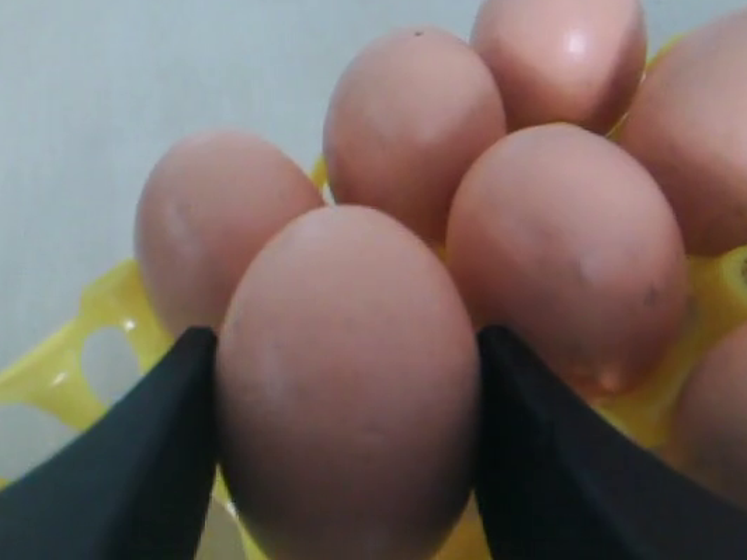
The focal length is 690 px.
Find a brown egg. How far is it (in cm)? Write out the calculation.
Pixel: (348, 352)
Edge pixels: (216, 382), (478, 382)
Apparent size = 478 - 216 = 262 px
Physical size ≈ 3.9 cm
Depth = focal length * physical size / apparent size = 690 * 3.9 / 262 = 10.3 cm
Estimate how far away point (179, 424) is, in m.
0.091
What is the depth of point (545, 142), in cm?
13.4
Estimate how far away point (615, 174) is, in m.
0.127
